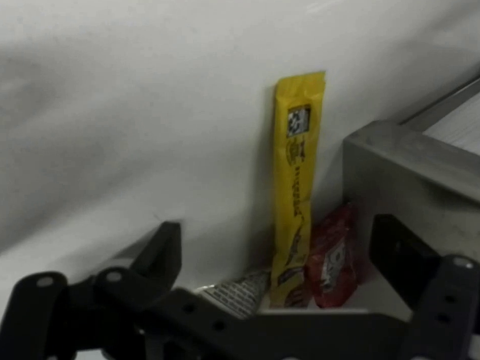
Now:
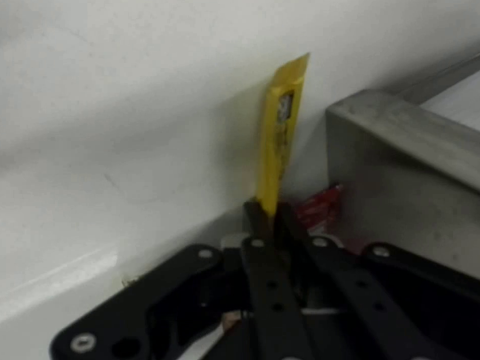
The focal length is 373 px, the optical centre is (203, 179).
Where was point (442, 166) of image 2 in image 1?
[466, 192]
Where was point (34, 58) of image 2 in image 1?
[103, 110]
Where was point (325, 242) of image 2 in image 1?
on the gripper
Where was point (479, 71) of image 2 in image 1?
[469, 100]
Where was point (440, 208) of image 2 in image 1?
[463, 229]
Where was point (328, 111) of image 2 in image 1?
[345, 142]
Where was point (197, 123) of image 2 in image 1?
[239, 161]
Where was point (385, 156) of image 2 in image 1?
[406, 183]
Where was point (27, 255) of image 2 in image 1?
hidden
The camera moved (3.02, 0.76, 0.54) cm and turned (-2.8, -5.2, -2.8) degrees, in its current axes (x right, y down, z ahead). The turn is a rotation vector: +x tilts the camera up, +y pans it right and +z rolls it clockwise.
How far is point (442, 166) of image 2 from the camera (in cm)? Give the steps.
Same point in image 1: (466, 192)
Lens distortion: small
Without the rotation = (466, 192) rotated by (2.8, 5.2, 2.8) degrees = (519, 189)
Shift in x = 519 - 442 = 77 px
Pixels from centre = 519 - 203 = 316 px
Depth = (focal length × move right - pixels from centre × move ahead) / shift = (373 × 3.02 - 316 × 0.54) / 77 = (1126.46 - 170.64) / 77 = 955.82 / 77 = 12.4 cm
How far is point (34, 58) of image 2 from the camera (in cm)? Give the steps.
Same point in image 1: (103, 110)
Lens distortion: small
Without the rotation = (103, 110) rotated by (2.8, 5.2, 2.8) degrees = (142, 89)
Shift in x = 142 - 34 = 108 px
Pixels from centre = 142 - 203 = -61 px
Depth = (focal length × move right - pixels from centre × move ahead) / shift = (373 × 3.02 - (-61) × 0.54) / 108 = (1126.46 - (-32.94)) / 108 = 1159.4 / 108 = 10.7 cm
